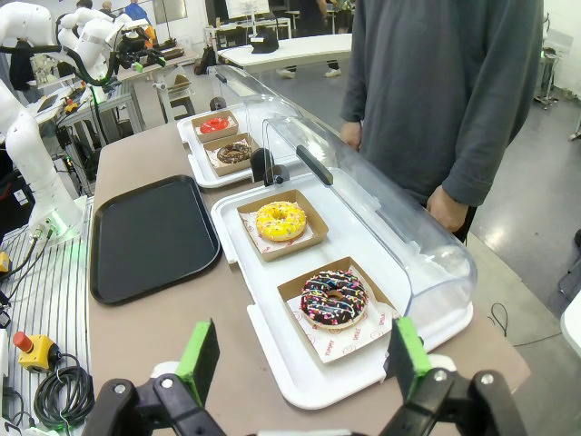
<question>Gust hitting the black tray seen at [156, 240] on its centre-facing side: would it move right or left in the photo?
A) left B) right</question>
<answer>A</answer>
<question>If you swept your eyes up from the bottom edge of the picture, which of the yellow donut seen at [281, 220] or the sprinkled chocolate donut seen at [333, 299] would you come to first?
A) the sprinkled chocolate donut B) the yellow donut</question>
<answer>A</answer>
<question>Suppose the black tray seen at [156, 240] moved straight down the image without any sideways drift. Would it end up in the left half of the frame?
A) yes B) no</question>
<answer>A</answer>
